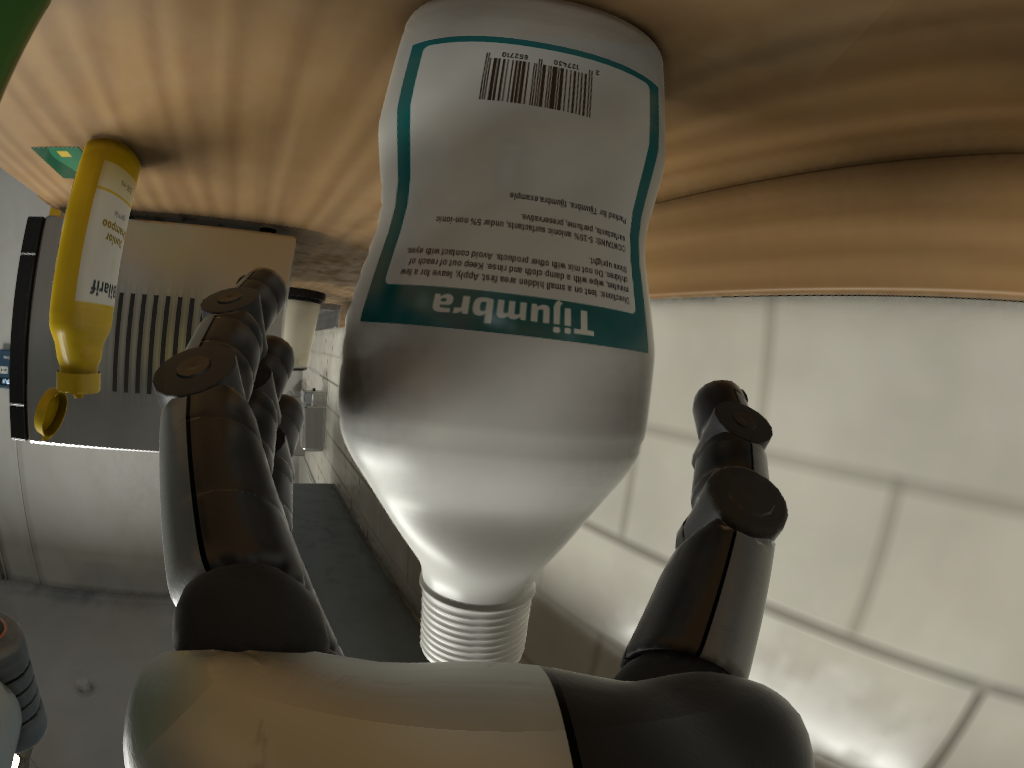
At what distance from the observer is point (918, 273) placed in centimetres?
15.8

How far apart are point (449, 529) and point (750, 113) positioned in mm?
237

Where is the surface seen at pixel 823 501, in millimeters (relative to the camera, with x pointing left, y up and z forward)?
(-185, -70, 211)

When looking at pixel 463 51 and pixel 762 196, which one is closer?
pixel 463 51

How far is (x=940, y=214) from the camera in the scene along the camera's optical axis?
0.142 metres

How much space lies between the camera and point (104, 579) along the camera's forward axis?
6.084 ft

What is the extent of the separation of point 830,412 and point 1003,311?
0.124 metres

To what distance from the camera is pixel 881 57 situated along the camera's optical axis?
9.8 cm

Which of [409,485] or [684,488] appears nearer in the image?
[409,485]

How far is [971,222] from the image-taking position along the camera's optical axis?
12.7 cm

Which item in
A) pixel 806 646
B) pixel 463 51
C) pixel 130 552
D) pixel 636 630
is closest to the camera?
pixel 636 630

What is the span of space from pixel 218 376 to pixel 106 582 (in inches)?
137.19

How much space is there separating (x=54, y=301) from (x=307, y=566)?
2.604 feet

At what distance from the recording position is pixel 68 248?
0.623ft

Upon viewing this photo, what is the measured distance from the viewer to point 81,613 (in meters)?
1.541

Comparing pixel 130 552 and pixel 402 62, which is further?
pixel 130 552

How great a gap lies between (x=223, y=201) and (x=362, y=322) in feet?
1.297

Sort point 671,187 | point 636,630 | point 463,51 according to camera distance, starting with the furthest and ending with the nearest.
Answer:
1. point 671,187
2. point 463,51
3. point 636,630

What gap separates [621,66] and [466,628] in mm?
210

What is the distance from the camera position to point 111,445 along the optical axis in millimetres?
372

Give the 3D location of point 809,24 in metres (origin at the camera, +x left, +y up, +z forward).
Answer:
(-0.113, 0.136, 0.100)

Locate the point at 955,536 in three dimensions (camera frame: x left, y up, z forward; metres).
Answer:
(-0.232, -0.080, 0.137)

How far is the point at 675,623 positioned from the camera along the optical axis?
0.063 m
